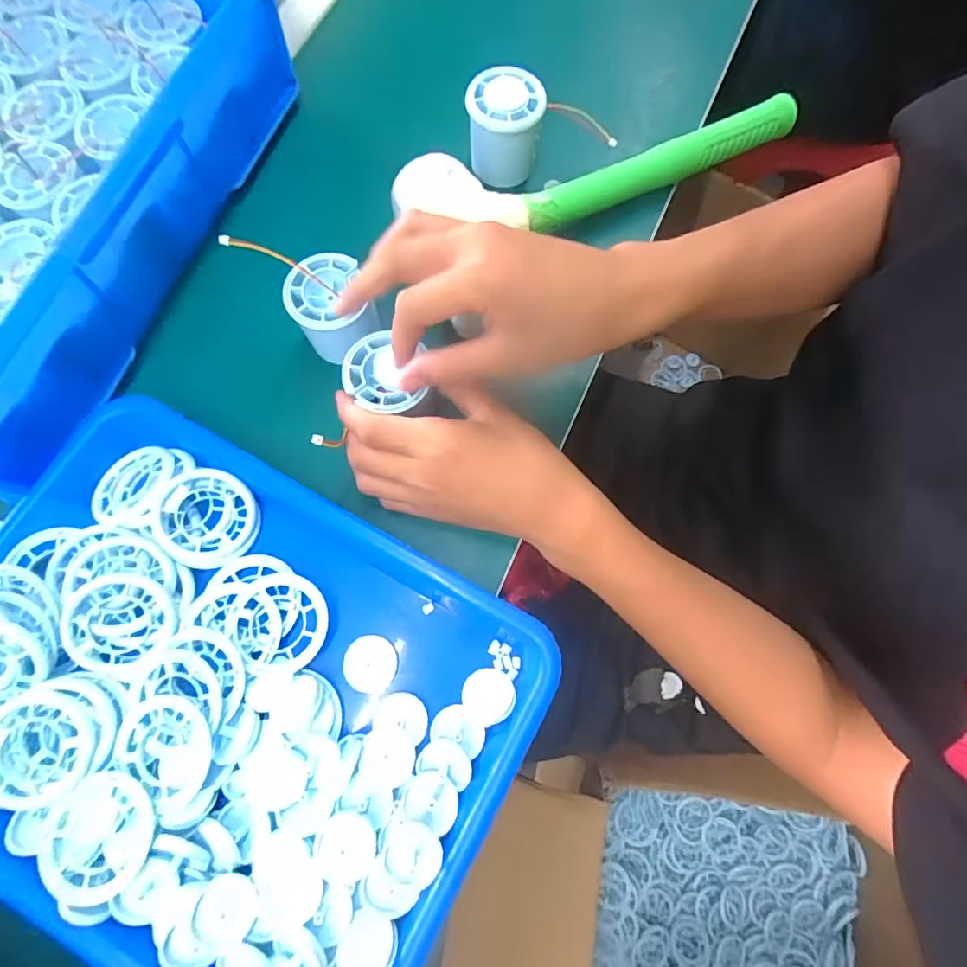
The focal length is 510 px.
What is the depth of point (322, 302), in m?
0.322
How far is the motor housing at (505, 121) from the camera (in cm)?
38.5
